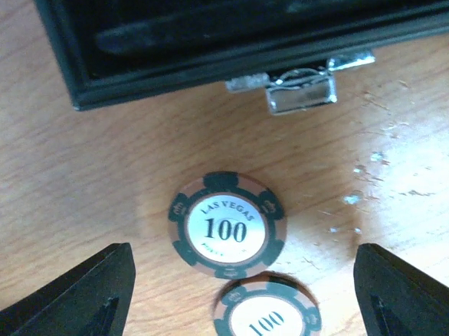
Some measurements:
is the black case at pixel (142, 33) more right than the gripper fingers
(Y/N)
N
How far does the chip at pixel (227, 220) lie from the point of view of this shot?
0.101 metres
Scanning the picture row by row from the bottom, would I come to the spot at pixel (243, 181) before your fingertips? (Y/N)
N
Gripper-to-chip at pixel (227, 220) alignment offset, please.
Left by 0.006 metres; up by 0.009 metres
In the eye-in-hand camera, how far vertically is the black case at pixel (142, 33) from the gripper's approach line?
Up by 0.069 metres
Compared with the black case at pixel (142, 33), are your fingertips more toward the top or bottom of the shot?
Bottom
